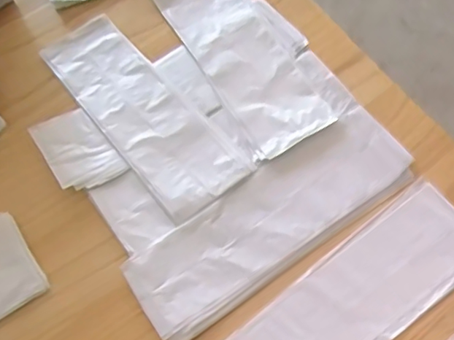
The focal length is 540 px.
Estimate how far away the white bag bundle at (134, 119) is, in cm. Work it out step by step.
Edges: (79, 27), (219, 197)
Physical size ≈ 21.0 cm
Size in pixels = sqrt((219 - 79)^2 + (197 - 27)^2) = 220 px
Distance from the camera = focal length * physical size / size in pixels = 540 * 21.0 / 220 = 51.5 cm
